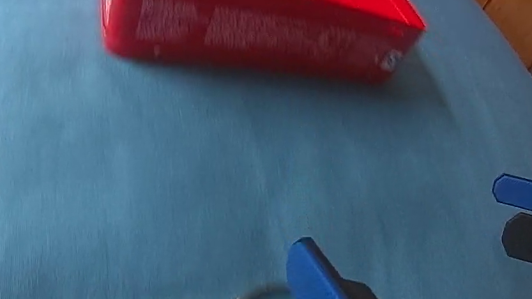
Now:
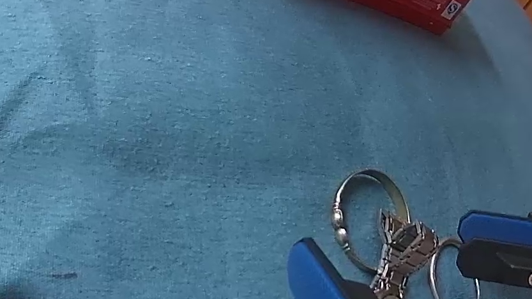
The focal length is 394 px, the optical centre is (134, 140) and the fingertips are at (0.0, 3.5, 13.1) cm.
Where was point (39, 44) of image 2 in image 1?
out of view
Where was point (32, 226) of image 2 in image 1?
out of view
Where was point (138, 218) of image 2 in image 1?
out of view
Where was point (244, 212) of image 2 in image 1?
out of view
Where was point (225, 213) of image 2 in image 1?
out of view
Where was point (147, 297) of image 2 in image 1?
out of view
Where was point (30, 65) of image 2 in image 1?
out of view
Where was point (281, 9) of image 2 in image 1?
[190, 107]
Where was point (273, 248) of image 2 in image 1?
out of view
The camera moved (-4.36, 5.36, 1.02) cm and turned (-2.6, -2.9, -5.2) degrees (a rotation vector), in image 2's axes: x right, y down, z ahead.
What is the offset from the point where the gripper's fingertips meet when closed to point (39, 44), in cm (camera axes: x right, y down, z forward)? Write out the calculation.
Match in image 1: out of view, so can't triangulate
Depth ≈ 17.1 cm
Right of the camera ≈ -4.3 cm
Down from the camera ≈ -4.3 cm
From the fingertips = (right, down, depth) − fingertips = (-4.3, -4.3, 17.1) − (0.0, 3.5, 13.1) = (-4.3, -7.8, 4.0) cm
Is that point where the fingertips would close? no
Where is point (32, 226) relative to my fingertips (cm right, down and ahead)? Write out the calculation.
Match in image 1: out of view, so can't triangulate
Depth ≈ 13.1 cm
Right of the camera ≈ -3.5 cm
Down from the camera ≈ 3.0 cm
From the fingertips = (right, down, depth) − fingertips = (-3.5, 3.0, 13.1) − (0.0, 3.5, 13.1) = (-3.5, -0.5, 0.0) cm
Is that point where the fingertips would close? maybe
